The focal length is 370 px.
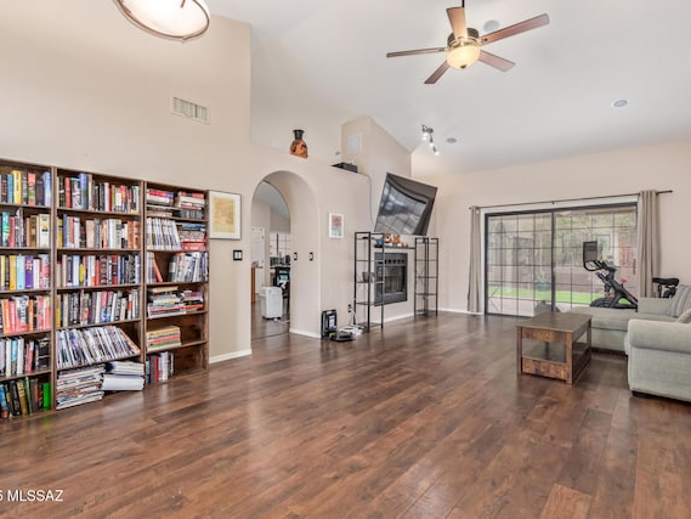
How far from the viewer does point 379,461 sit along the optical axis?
2.10 metres

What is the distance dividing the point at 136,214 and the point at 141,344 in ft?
3.84

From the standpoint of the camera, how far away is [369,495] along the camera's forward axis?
1.80 meters

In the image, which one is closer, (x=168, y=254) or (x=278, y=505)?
(x=278, y=505)

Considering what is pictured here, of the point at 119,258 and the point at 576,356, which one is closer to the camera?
the point at 119,258

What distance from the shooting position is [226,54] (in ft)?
13.5

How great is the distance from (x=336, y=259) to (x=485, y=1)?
3607 mm

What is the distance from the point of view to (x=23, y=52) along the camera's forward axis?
9.29 ft

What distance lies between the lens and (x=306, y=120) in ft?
20.5

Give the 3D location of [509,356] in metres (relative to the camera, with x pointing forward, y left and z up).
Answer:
(4.31, -1.93, -1.14)

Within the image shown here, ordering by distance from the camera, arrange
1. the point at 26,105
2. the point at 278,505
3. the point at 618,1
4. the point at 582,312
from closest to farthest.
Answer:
the point at 278,505, the point at 26,105, the point at 618,1, the point at 582,312

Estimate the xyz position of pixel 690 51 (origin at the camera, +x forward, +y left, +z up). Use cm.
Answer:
(384, -363, 218)

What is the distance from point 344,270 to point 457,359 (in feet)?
7.48

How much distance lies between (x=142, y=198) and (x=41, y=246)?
2.75 ft

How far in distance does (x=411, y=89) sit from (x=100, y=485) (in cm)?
526

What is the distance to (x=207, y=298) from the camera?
12.4ft

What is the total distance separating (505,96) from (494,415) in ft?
13.8

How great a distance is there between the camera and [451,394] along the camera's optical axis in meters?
3.14

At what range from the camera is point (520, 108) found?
17.1 feet

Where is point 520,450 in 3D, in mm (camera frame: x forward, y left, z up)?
(2221, -1061, -1157)

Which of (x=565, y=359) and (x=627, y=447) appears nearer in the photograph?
(x=627, y=447)

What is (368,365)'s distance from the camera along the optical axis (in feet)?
13.1

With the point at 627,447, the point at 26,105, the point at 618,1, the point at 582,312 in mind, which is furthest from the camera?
the point at 582,312
